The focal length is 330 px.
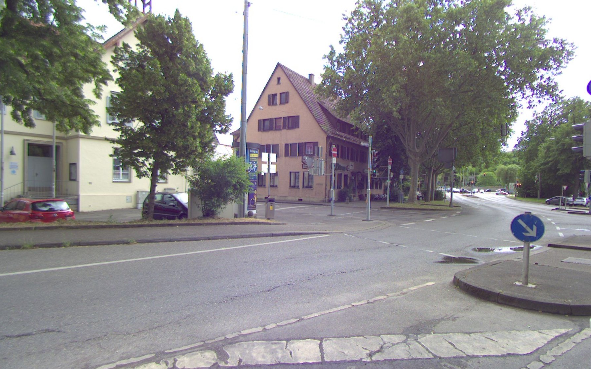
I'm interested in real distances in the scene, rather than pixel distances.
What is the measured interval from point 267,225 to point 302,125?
24.2 meters

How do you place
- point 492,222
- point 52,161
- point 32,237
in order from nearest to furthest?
point 32,237 → point 492,222 → point 52,161

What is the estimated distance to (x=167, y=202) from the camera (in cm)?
1549

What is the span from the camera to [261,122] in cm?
3684

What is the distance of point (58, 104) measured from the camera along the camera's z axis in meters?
12.4

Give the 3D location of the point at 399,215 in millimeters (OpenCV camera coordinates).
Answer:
(5997, 1744, 18940)

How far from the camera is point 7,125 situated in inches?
761

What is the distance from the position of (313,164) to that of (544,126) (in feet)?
249

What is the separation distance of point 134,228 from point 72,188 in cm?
1499

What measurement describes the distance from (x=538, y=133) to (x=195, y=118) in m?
82.7

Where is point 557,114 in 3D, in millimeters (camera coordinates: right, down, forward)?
(57078, -14679, 72008)

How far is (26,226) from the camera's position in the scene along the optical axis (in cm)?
867

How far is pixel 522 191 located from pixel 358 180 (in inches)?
2090

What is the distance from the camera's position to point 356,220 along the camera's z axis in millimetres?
15071

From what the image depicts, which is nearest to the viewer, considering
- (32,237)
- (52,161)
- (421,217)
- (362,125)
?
(32,237)

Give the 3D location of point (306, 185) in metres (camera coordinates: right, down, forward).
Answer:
(1.09, 0.09, 33.54)

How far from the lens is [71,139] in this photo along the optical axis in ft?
68.2

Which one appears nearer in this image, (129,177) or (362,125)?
(129,177)

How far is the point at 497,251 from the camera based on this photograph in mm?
8372

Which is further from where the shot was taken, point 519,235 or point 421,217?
point 421,217

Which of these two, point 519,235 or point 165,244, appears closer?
point 519,235

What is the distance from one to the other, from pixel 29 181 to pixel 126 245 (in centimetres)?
1873

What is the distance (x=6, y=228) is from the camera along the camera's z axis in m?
8.27
